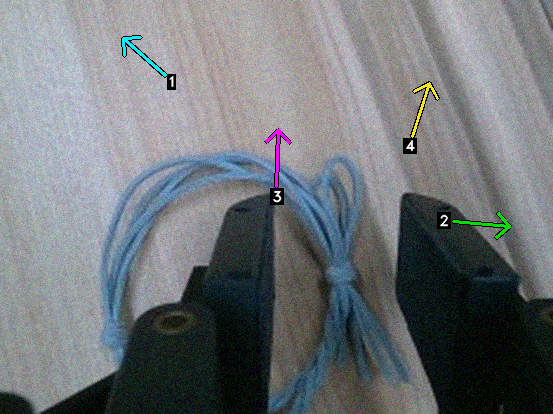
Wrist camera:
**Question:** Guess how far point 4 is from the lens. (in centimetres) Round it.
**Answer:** about 12 centimeters

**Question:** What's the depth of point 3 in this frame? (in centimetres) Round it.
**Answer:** about 12 centimeters

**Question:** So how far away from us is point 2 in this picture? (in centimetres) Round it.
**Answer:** about 11 centimeters

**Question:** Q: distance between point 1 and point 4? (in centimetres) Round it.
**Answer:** about 7 centimeters

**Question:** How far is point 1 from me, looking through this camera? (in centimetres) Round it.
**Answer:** about 12 centimeters

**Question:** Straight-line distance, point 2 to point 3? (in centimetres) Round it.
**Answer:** about 6 centimeters

